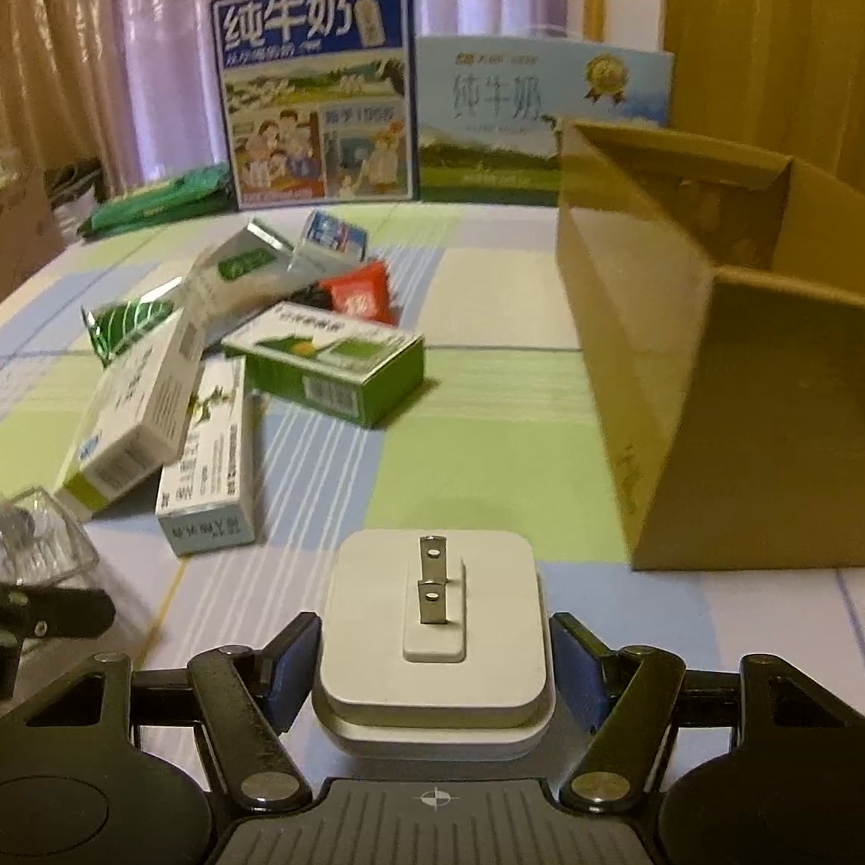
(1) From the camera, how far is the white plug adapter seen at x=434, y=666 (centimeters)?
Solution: 12.0 centimeters
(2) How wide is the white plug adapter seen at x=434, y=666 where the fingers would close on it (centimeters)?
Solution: 5.1 centimeters
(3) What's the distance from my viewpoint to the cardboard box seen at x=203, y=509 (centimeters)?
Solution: 22.1 centimeters
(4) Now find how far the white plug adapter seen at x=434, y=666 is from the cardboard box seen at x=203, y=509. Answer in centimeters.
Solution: 14.2 centimeters
